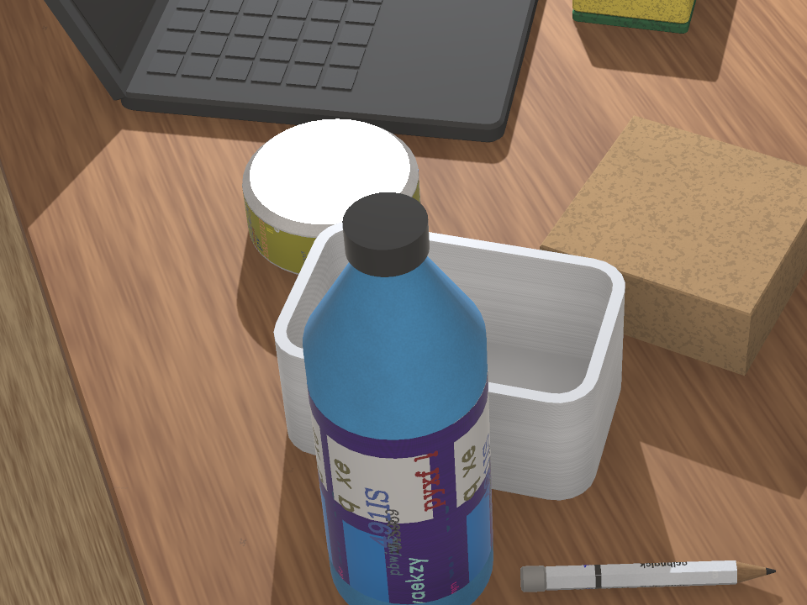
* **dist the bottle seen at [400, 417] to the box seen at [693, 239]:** 23.7 centimeters
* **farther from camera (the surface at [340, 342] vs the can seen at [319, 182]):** The can seen at [319, 182]
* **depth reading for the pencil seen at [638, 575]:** 80.2 centimeters
